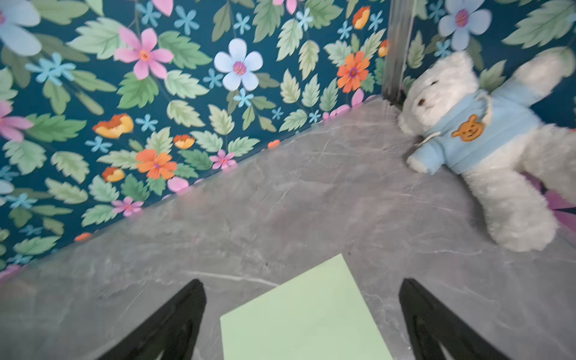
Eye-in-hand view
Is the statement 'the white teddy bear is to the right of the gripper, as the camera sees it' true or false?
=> true
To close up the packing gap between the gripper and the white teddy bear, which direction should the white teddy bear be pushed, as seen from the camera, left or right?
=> left
